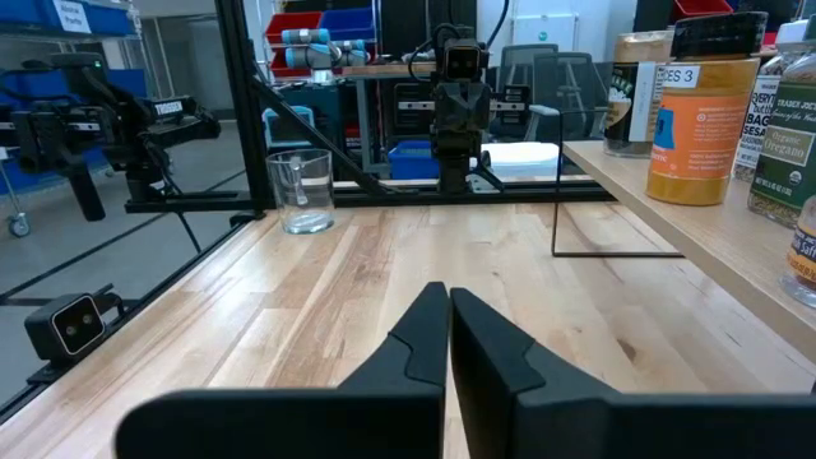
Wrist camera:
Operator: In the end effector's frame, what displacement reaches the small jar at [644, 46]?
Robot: 0.197 m right, 0.083 m up and 0.304 m forward from the fingertips.
